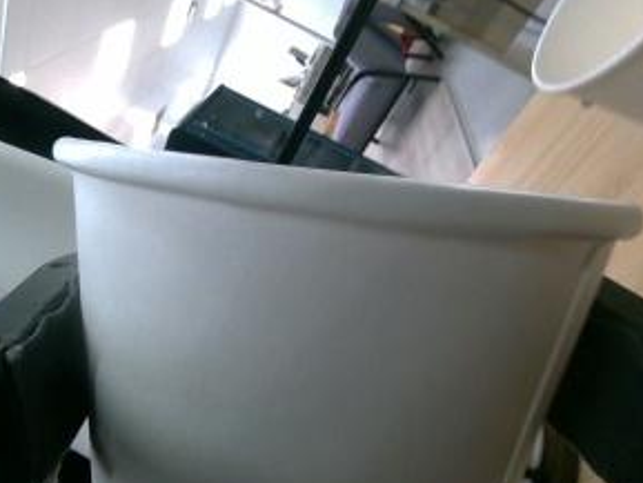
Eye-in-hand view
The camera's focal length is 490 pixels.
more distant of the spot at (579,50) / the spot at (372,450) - the spot at (579,50)
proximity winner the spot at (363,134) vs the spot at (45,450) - the spot at (45,450)
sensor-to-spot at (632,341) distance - 70mm
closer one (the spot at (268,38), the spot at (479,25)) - the spot at (479,25)
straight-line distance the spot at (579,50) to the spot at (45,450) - 256mm
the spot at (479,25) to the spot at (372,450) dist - 1613mm
